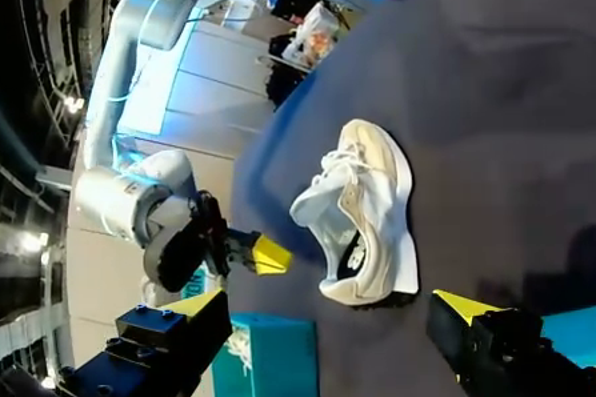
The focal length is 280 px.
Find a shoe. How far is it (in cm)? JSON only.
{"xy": [351, 208], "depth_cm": 33.5}
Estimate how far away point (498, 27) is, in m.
0.293
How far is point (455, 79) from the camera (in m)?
0.352
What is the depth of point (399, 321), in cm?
36.0
